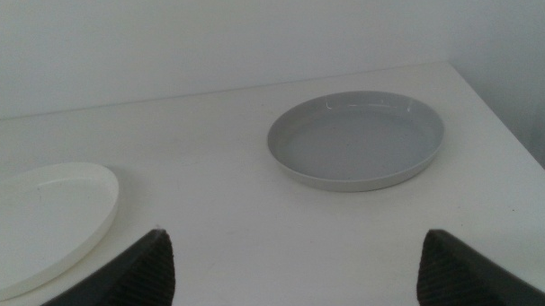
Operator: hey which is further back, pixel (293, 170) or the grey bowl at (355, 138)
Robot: The grey bowl at (355, 138)
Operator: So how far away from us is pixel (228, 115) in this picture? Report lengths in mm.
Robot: ~553 millimeters
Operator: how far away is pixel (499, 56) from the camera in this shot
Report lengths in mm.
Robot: ~590 millimeters
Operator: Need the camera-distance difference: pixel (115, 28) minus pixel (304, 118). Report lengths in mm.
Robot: ~93 millimeters
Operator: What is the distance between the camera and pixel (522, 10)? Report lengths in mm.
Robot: ~554 millimeters
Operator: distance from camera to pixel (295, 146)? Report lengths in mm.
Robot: ~453 millimeters
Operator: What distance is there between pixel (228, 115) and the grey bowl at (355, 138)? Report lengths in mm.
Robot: ~186 millimeters
